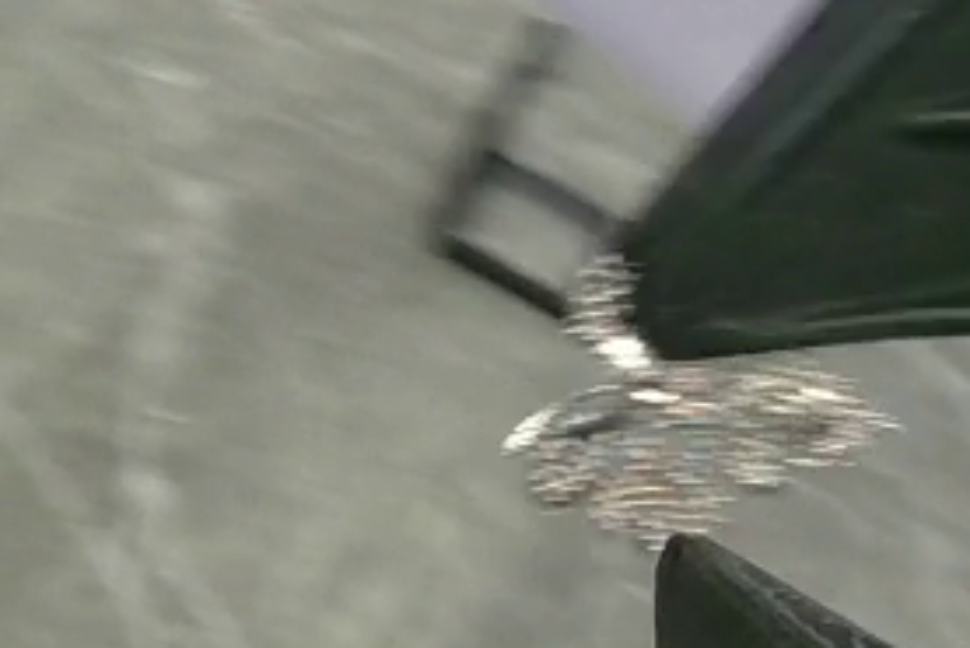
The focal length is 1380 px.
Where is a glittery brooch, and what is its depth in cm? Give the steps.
Location: (684, 436)
Edges: (636, 539), (733, 361)
Span in the image = sqrt((733 - 636)^2 + (539 - 361)^2) = 203 px
Real span ≈ 2.4 cm
Depth = focal length * real span / span in the image = 1380 * 2.4 / 203 = 16.3 cm
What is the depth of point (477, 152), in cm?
60.9
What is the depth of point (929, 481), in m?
0.589
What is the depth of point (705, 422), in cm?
15.8
